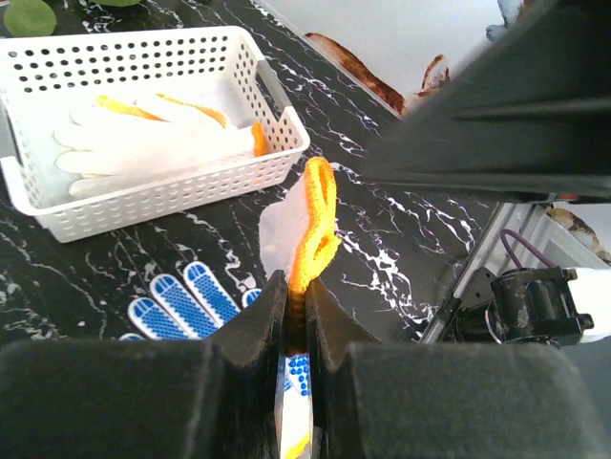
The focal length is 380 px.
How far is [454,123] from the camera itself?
12.4cm

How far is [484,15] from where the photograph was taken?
524 mm

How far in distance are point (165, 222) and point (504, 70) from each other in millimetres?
383

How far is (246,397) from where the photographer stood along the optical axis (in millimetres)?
51

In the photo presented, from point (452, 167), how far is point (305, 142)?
32.3 cm

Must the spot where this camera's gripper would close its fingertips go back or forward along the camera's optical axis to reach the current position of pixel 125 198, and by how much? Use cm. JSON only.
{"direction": "forward", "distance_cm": 20.6}

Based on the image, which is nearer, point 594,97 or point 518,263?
point 594,97

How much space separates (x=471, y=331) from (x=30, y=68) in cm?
58.6

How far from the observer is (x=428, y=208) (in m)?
0.561

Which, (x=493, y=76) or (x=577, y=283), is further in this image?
(x=577, y=283)

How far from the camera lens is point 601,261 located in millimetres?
618

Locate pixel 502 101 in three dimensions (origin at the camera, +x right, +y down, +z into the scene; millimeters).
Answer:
(66, -42, 119)

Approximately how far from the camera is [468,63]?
4.81 inches

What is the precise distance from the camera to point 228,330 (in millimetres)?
87

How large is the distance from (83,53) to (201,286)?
0.975ft

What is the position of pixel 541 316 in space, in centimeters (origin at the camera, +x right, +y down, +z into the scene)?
(23.3, 8.0, 35.3)

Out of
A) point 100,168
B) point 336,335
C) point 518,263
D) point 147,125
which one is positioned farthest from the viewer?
point 518,263

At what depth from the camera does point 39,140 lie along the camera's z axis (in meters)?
0.421

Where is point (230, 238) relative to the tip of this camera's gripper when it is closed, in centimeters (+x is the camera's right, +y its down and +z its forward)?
(-7.9, -1.2, 29.6)

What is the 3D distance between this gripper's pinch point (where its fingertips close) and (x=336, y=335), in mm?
67

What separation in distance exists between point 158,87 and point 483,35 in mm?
468

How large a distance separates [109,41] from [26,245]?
0.243 metres

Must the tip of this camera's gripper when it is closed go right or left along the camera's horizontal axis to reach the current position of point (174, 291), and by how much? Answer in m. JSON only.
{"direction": "left", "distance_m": 0.131}

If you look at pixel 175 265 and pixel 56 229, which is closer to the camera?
pixel 56 229

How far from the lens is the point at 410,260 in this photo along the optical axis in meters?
0.509

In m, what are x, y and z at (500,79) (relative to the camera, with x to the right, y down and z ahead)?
(0.065, -0.049, 0.119)

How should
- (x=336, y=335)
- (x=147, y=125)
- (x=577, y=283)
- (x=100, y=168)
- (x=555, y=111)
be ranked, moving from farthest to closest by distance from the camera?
(x=147, y=125)
(x=100, y=168)
(x=577, y=283)
(x=555, y=111)
(x=336, y=335)
